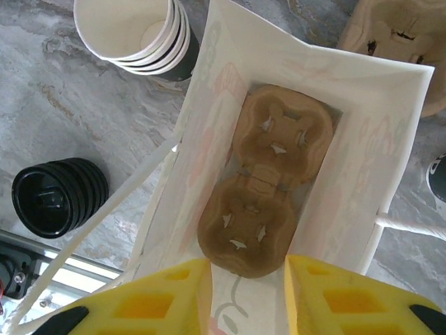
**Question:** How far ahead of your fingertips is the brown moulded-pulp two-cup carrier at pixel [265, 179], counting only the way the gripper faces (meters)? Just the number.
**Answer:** 0.260

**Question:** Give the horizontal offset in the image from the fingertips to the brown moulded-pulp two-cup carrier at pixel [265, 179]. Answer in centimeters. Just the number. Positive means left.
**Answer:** -2.3

